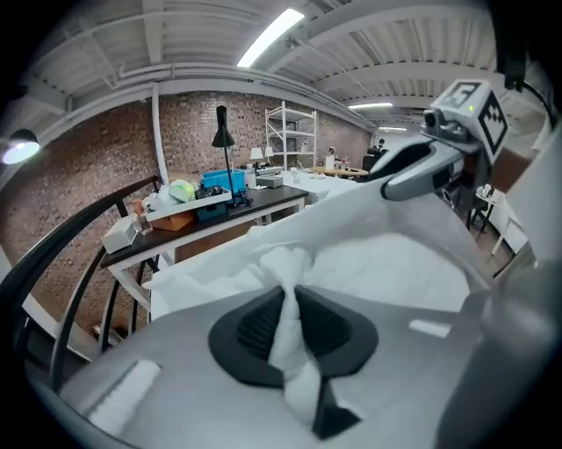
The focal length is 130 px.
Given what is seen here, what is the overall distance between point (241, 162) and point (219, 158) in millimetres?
467

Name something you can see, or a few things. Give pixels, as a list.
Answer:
- ceiling strip light (269, 36)

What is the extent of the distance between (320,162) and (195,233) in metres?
4.30

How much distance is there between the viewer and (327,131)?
3745mm

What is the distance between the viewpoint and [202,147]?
2.03 meters

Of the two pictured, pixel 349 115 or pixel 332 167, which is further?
pixel 349 115

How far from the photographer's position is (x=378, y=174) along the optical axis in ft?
0.50

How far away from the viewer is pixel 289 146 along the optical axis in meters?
3.14

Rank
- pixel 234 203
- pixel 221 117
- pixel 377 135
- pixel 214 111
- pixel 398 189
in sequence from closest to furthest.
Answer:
1. pixel 398 189
2. pixel 221 117
3. pixel 234 203
4. pixel 214 111
5. pixel 377 135

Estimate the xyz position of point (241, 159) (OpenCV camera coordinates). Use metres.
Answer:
(-0.895, -1.316, 2.571)

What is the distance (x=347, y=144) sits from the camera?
4609mm

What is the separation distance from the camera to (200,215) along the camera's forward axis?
545mm

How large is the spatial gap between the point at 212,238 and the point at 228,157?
1659 mm

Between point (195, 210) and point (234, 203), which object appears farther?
point (234, 203)

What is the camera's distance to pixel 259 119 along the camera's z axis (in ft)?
8.01

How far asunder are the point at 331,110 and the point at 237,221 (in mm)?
4892

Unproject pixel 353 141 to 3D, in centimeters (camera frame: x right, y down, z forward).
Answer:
(293.3, -342.2, 479.6)

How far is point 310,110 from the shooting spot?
308.5cm
